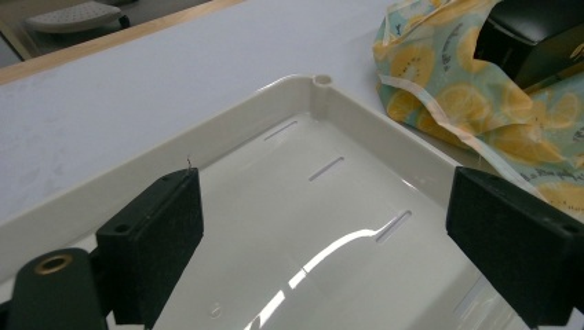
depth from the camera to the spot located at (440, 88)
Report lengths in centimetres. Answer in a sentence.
I'd estimate 20.5 centimeters.
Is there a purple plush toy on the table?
No, there is no purple plush toy in view.
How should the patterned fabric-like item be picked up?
Pinch a loose fold gently.
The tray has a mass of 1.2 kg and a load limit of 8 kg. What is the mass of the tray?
1.2 kg
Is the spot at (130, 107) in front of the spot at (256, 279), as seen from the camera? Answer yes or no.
no
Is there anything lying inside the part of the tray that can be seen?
No, the visible part of the tray is empty.
